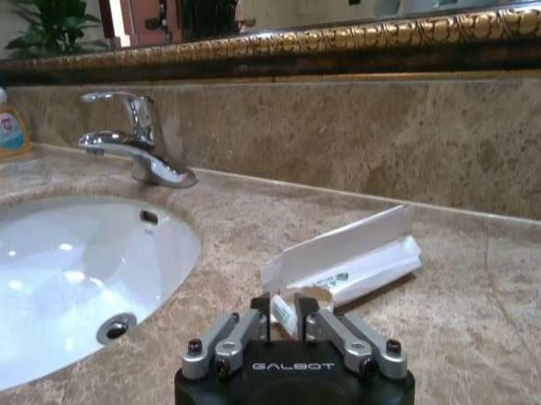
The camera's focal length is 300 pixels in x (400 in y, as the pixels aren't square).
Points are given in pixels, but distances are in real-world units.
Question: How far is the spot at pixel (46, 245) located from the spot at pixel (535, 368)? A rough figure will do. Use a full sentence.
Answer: distance from the spot at pixel (46, 245) to the spot at pixel (535, 368) is roughly 68 cm

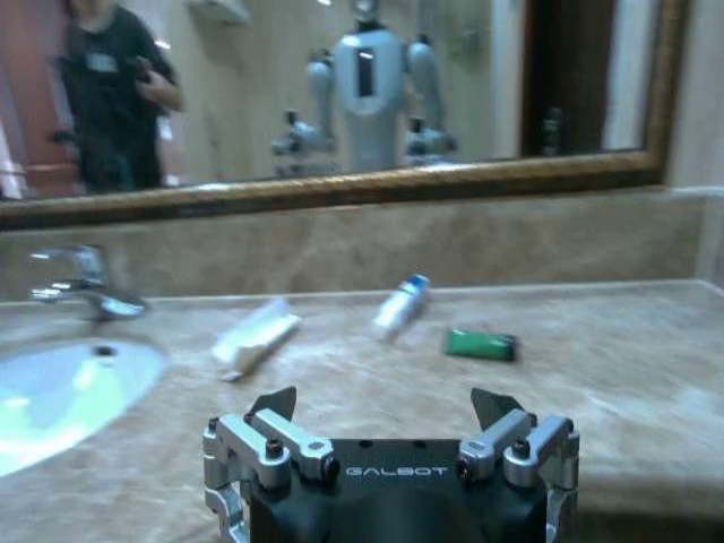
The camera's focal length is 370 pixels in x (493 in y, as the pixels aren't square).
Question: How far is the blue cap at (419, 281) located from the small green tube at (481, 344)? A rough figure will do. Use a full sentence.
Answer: distance from the blue cap at (419, 281) to the small green tube at (481, 344) is roughly 16 cm

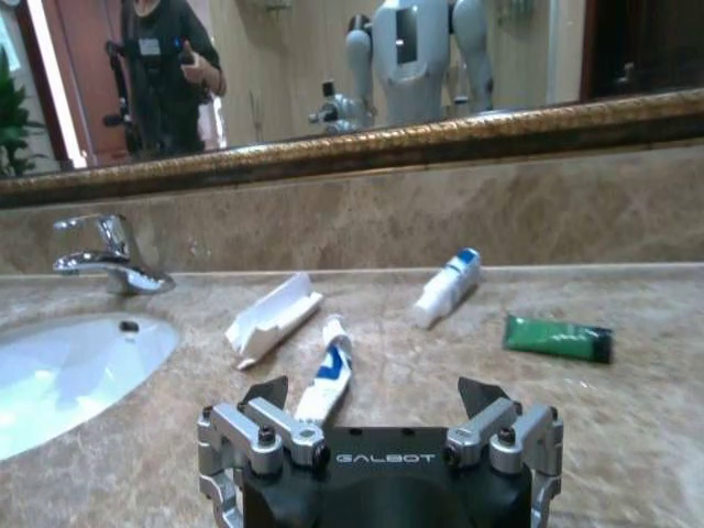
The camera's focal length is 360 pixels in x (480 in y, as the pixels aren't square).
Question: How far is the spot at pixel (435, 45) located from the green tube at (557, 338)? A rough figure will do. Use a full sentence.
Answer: distance from the spot at pixel (435, 45) to the green tube at (557, 338) is roughly 110 cm

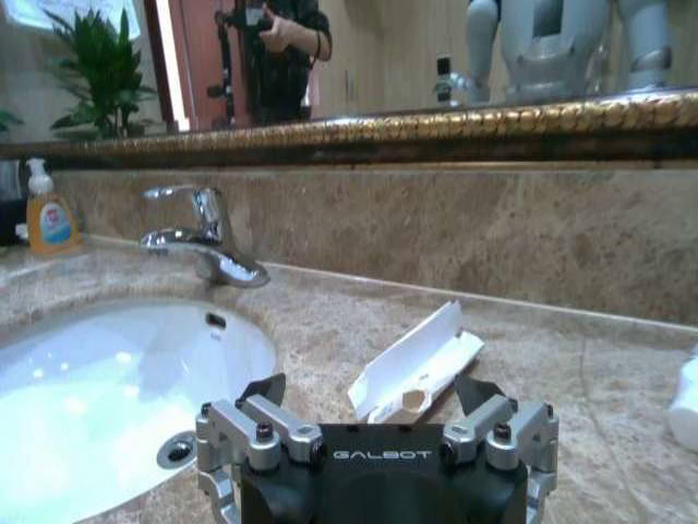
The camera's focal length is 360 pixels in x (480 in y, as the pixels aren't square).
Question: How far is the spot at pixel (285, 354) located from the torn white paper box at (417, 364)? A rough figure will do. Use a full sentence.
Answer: distance from the spot at pixel (285, 354) to the torn white paper box at (417, 364) is roughly 16 cm

